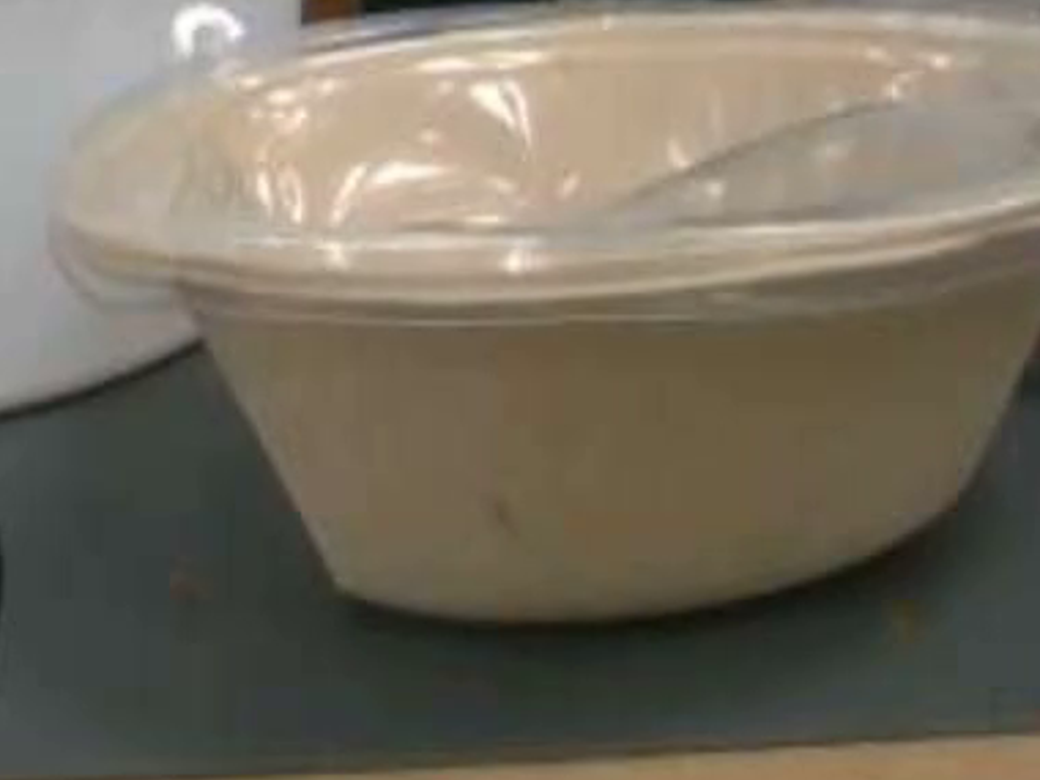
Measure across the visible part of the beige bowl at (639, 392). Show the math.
Real span ≈ 12.1 cm
Opposite edges: (617, 17), (652, 610)
Apparent span = √((652 - 617)² + (610 - 17)²) = 594 px
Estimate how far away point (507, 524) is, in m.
0.217
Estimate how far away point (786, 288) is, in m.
0.178
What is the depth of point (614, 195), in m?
0.296
